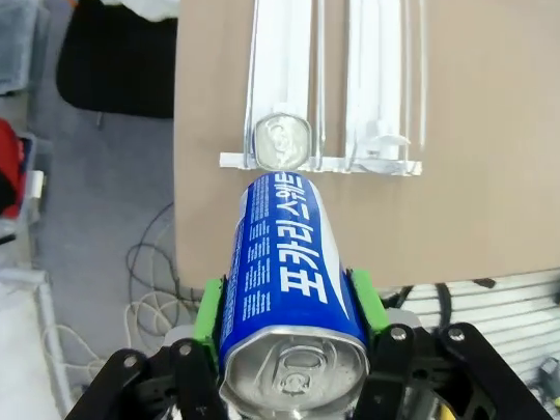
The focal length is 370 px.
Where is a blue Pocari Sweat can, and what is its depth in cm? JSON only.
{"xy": [291, 342], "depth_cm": 10.3}
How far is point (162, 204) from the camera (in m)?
1.342
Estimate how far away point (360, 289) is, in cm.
12.9
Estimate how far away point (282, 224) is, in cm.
15.0
